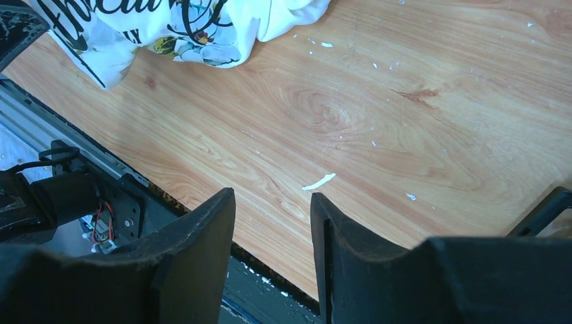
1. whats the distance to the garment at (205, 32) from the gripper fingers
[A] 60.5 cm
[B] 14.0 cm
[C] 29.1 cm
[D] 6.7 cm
B
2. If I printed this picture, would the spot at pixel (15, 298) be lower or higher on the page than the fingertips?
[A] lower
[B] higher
A
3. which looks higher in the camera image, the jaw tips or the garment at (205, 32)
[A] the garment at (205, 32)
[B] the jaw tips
A
